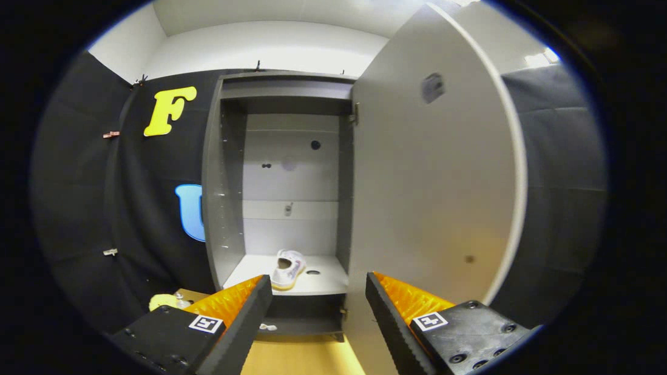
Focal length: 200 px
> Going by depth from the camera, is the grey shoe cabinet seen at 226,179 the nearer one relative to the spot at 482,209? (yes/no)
no
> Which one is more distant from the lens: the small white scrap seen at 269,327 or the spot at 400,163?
the small white scrap seen at 269,327
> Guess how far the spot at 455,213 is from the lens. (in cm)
16.8 cm
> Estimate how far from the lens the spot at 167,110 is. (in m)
0.663 m
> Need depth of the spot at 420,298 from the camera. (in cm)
9.4 cm
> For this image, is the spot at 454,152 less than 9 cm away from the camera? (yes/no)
no
